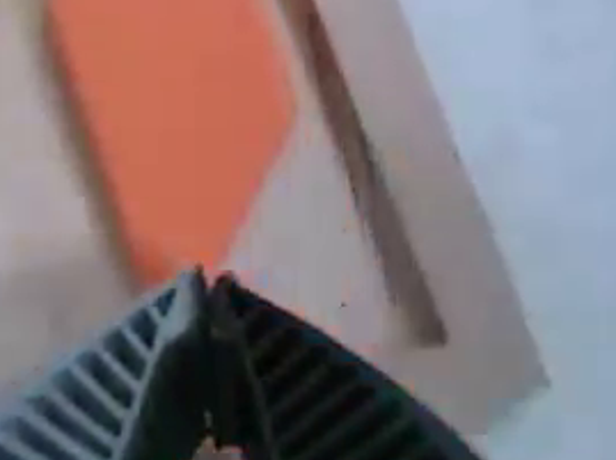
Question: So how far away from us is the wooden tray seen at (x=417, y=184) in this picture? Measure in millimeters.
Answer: 133 mm.

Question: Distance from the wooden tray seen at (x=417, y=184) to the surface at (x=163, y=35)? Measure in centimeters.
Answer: 3.8 cm.

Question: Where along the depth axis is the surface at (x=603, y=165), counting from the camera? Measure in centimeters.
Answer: 13.5 cm.

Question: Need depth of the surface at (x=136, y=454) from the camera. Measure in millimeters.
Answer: 97 mm.

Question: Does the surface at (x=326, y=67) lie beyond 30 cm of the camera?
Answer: No.

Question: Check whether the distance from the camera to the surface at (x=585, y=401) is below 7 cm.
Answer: No.

